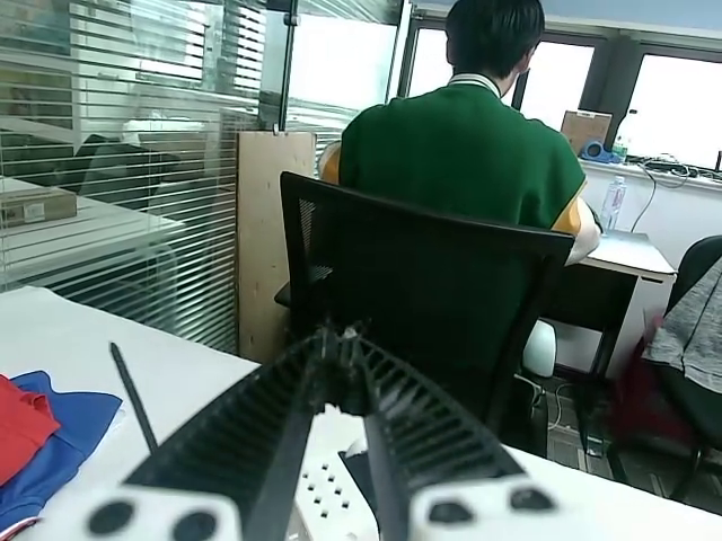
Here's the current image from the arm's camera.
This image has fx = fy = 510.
**Question:** Which is nearer to us in this shot, the surface at (156, 180) or the surface at (624, 21)?
**Answer:** The surface at (156, 180).

**Question:** How far would I have to move to get from the surface at (357, 221) to the surface at (318, 140) in a straight line?
**Answer:** 0.765 m.

**Question:** Where along the depth axis is the surface at (318, 140), counting from the camera?
**Answer:** 1.556 m.

**Question:** Straight-line distance, the surface at (67, 147) to the surface at (703, 277)?
**Answer:** 1.700 m.

**Question:** What's the as-the-crow-flies distance from the surface at (70, 205) to the surface at (156, 180)?
**Answer:** 0.187 m.

